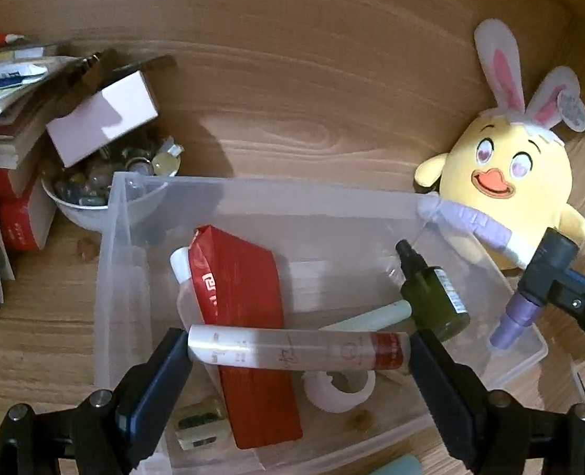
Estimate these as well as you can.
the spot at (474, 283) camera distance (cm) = 23.1
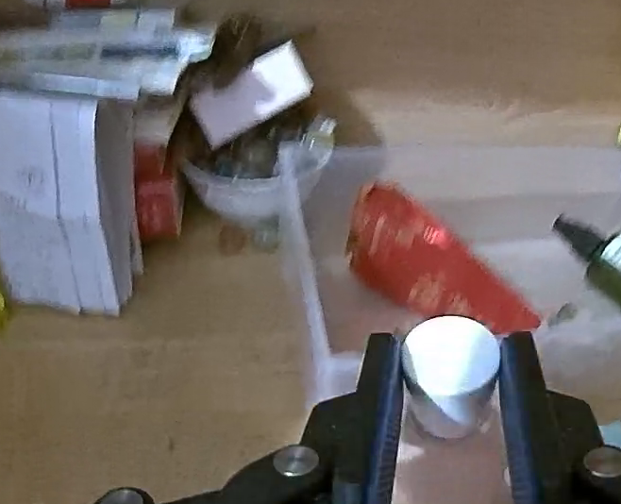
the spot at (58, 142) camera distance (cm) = 26.5
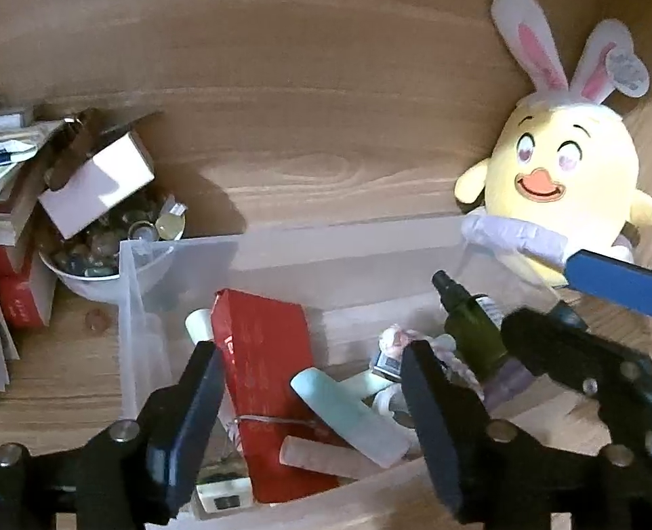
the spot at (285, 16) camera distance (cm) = 26.7
